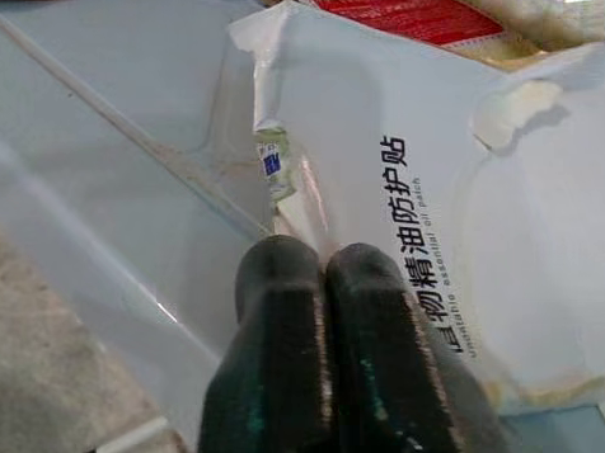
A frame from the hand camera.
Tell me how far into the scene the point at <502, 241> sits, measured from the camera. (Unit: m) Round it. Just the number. 0.14
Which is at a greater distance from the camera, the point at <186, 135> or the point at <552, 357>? point at <186, 135>
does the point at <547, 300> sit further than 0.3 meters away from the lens no
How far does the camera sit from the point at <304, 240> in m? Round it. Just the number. 0.12
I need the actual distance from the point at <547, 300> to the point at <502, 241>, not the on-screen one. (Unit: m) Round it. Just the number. 0.02
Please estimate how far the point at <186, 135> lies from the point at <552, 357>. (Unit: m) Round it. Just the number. 0.11
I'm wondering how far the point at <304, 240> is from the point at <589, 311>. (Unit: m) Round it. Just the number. 0.08
